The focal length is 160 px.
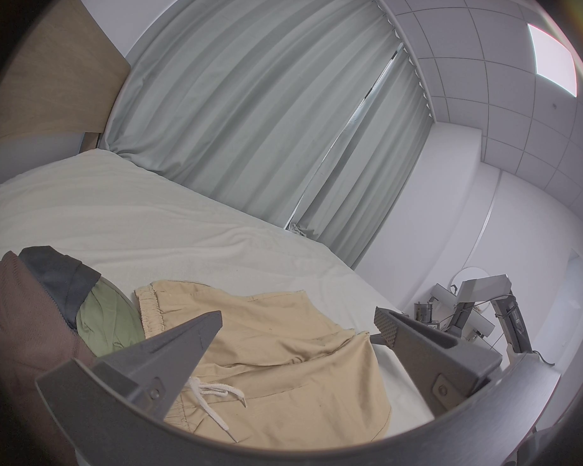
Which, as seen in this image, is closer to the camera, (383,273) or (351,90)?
(351,90)

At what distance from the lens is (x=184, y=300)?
0.24 meters

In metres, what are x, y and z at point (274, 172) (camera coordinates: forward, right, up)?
(1.124, -0.125, 0.434)

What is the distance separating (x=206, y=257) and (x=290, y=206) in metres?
0.98

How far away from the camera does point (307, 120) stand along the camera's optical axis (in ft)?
3.38

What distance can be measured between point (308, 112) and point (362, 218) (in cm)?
127.4

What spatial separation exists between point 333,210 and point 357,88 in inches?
45.45

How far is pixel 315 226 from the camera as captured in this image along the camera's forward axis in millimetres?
1543

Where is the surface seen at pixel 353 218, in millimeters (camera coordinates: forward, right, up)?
(1754, 690, 156)

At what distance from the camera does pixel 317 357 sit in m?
0.27

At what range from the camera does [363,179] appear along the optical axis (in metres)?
1.56

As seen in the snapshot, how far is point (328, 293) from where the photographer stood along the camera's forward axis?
2.149ft

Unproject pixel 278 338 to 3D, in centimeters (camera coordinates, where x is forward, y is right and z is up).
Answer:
(24.4, -2.3, -17.5)

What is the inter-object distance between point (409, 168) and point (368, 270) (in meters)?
1.52

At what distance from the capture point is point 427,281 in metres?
1.68

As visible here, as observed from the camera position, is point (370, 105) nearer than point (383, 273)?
Yes

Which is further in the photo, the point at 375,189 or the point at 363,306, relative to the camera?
the point at 375,189

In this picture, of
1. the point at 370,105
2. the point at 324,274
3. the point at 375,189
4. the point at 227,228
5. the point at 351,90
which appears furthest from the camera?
the point at 375,189

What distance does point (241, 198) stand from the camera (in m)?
1.11

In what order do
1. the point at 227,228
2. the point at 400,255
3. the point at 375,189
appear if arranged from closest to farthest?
the point at 227,228 < the point at 375,189 < the point at 400,255

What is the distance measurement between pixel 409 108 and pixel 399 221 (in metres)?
1.45

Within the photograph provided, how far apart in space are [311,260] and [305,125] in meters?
0.94

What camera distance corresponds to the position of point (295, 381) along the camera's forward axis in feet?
0.71
